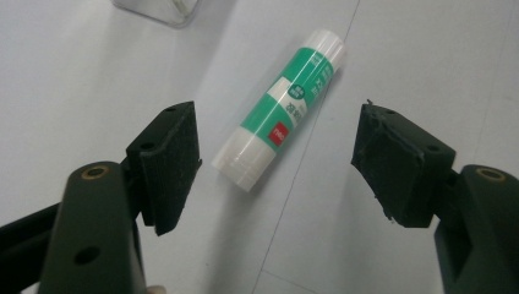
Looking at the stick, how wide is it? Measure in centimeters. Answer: 2.4
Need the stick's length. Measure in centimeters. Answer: 9.6
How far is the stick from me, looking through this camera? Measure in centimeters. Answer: 13.7
